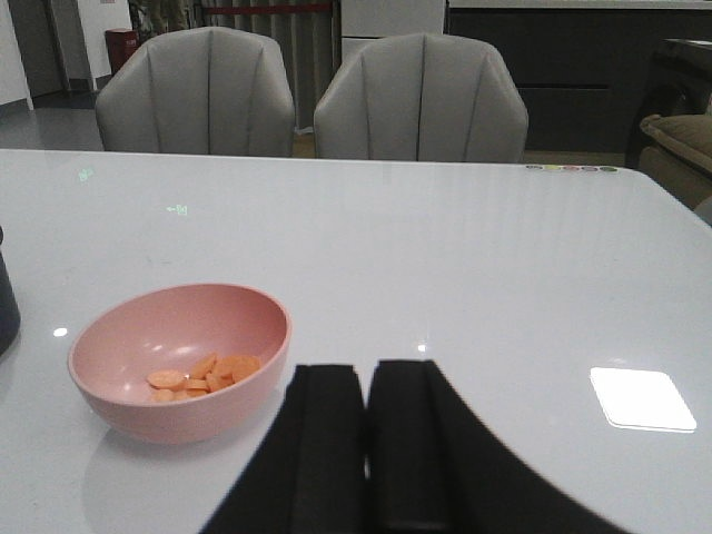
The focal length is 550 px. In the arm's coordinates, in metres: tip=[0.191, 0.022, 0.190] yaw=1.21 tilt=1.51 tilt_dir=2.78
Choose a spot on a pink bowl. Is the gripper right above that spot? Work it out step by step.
Pink bowl: at (164, 328)
Going straight down, the gripper lands at: (367, 404)
Offset right in the picture ≈ -0.149 m
Offset up in the picture ≈ 0.251 m
Picture right, in the arm's axes = (cos(yaw), sin(yaw)) = (cos(1.21), sin(1.21)) = (0.353, 0.936)
Picture up, in the arm's axes = (-sin(yaw), cos(yaw)) = (-0.936, 0.353)
Move = offset right × picture right + offset up × picture up = -0.149 × (0.353, 0.936) + 0.251 × (-0.936, 0.353) = (-0.288, -0.051) m
New position = tip + move = (0.191, 0.022) + (-0.288, -0.051) = (-0.097, -0.029) m
Distance to move = √((-0.288)² + (-0.051)²) = 0.292 m
Lined up (within 0.02 m)? 0.292 ≥ 0.02, so no
